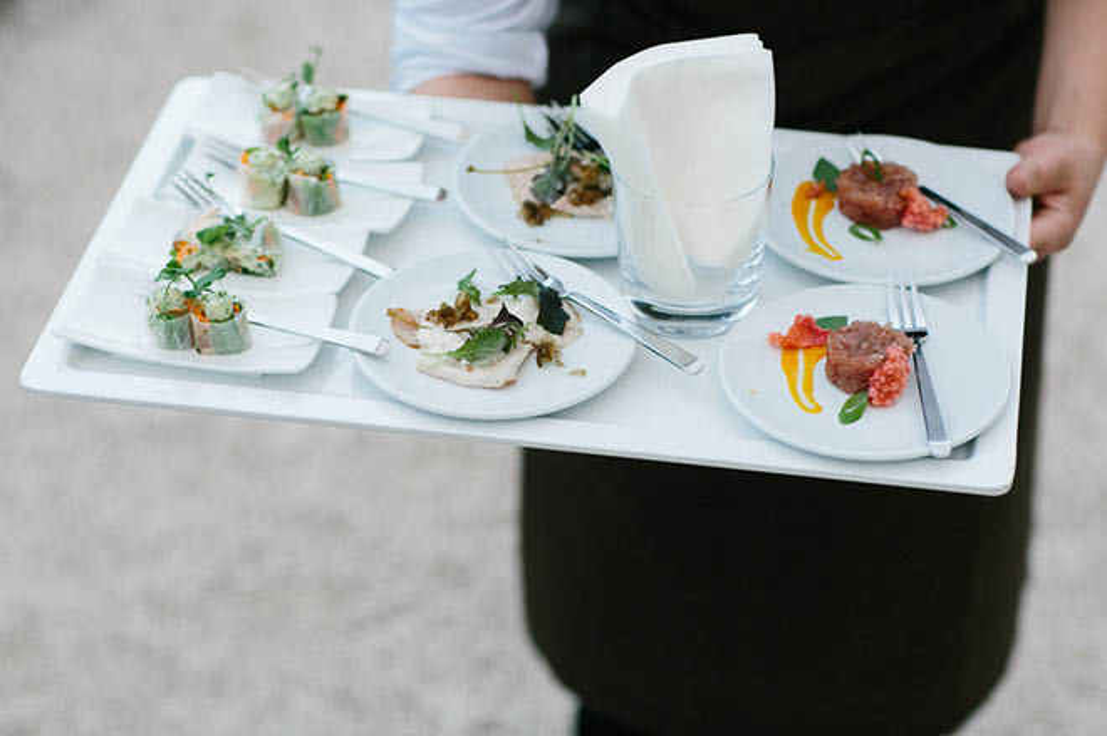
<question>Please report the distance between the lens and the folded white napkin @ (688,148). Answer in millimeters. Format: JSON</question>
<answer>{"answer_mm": 1292}</answer>
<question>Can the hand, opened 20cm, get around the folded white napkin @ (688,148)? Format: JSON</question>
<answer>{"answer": true}</answer>
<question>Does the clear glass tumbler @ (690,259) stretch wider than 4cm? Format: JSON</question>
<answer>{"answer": true}</answer>
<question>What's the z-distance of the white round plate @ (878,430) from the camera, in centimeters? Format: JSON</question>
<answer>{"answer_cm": 128.7}</answer>
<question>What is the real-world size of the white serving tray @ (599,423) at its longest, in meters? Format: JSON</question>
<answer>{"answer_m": 0.552}</answer>
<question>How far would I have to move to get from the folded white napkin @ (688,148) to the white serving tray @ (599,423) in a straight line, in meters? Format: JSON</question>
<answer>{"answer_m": 0.164}</answer>
